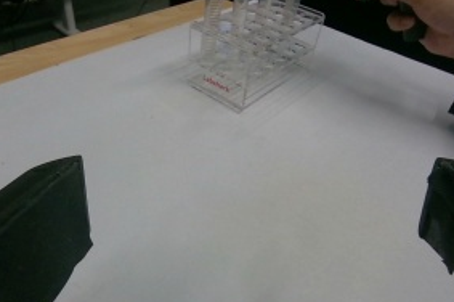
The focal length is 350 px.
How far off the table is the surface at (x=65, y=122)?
0.0 inches
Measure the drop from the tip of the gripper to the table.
5.4 inches
